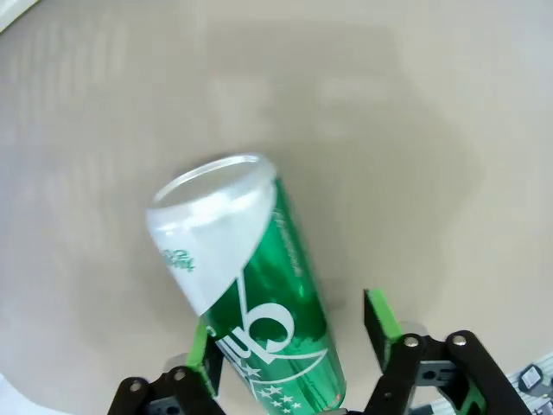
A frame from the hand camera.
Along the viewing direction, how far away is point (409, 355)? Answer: around 9 centimetres
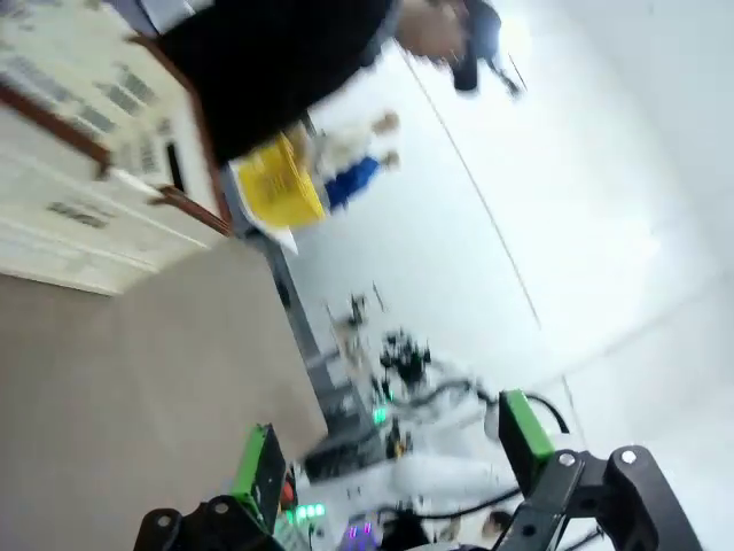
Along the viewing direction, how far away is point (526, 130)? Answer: around 415 centimetres
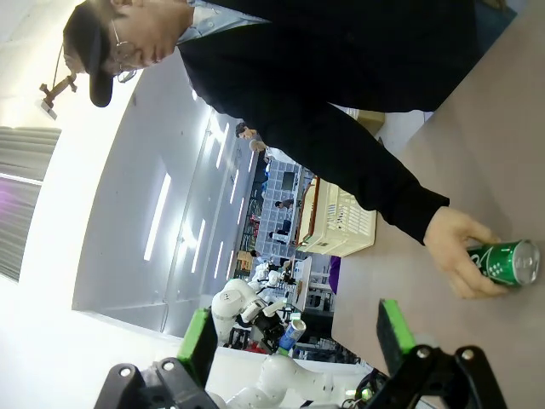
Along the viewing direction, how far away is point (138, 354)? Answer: around 168 centimetres
